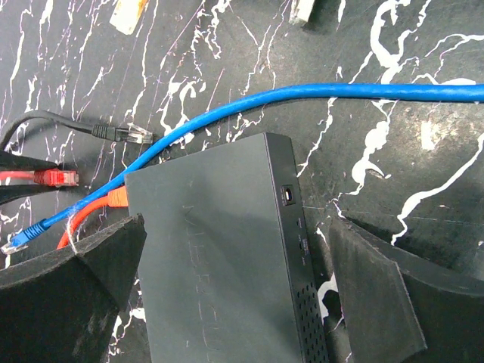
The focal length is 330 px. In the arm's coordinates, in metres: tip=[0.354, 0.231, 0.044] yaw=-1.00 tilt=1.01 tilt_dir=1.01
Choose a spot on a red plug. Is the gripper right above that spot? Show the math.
Red plug: at (54, 178)
Going straight down, the gripper lands at: (236, 223)
Offset right in the image ≈ -0.192 m
Offset up in the image ≈ 0.023 m
Image right, in the arm's axes = (cos(yaw), sin(yaw)) = (cos(-1.00), sin(-1.00)) = (0.540, -0.841)
Image up, in the arm's axes = (-sin(yaw), cos(yaw)) = (0.841, 0.540)
Move = offset right · image right + offset up · image up = -0.192 · (0.540, -0.841) + 0.023 · (0.841, 0.540) = (-0.084, 0.174) m
New position = tip + move = (0.354, 0.231) + (-0.084, 0.174) = (0.270, 0.405) m
Length of the move = √((-0.084)² + 0.174²) = 0.193 m
Lined up (within 0.02 m)? 0.193 ≥ 0.02, so no
